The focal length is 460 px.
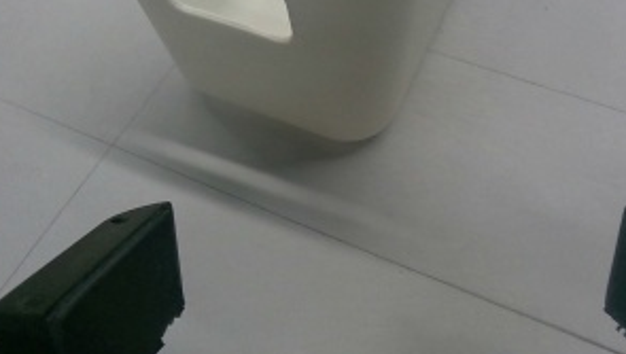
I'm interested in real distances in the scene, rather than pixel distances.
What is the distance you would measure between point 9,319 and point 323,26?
0.089m

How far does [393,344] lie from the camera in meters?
0.142

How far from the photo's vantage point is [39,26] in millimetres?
221

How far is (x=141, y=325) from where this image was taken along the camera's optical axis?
0.079 metres

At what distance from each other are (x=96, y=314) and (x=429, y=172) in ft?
0.416

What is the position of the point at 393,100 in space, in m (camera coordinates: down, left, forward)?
(-0.026, -0.028, 0.158)

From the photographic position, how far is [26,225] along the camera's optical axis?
17.5 centimetres

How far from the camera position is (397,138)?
17.6cm

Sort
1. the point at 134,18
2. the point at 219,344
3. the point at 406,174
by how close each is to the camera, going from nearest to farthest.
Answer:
the point at 219,344, the point at 406,174, the point at 134,18

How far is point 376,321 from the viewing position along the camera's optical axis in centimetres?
14.6

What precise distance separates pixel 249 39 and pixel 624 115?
0.478 ft

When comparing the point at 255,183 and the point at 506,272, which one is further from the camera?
the point at 255,183

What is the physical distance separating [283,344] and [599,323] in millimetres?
101

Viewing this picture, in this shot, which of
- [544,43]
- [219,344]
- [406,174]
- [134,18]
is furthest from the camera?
[134,18]

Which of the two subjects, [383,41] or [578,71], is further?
[578,71]

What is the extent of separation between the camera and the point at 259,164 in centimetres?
17.7

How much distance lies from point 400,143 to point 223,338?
0.094 m

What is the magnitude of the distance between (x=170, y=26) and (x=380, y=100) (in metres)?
0.070

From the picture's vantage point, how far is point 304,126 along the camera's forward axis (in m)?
0.170

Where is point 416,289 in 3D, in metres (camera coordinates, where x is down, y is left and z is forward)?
(0.037, -0.035, 0.149)

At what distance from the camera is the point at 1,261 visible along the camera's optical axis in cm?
16.9

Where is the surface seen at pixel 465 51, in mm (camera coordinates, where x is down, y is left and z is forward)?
(-53, -65, 193)
